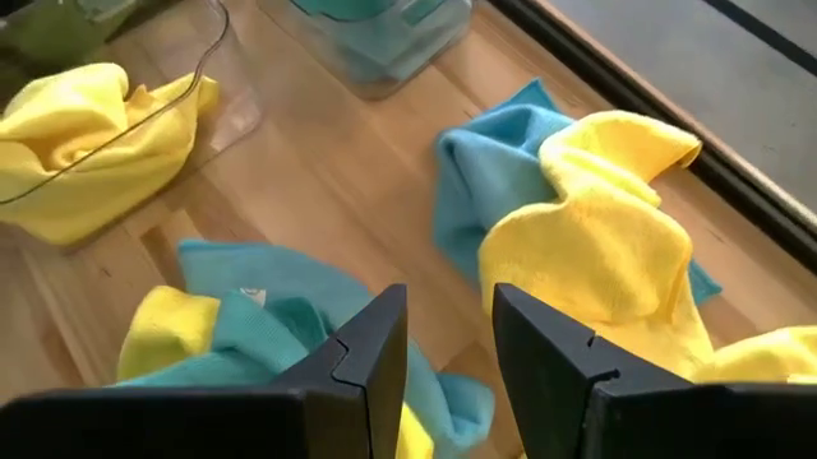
Suppose the yellow towel at pixel (69, 112) gets bumped leftward in the photo. Does that move it toward the centre? No.
If this photo were cropped to just its left half, would most of the yellow towel at pixel (69, 112) survive the crop? Yes.
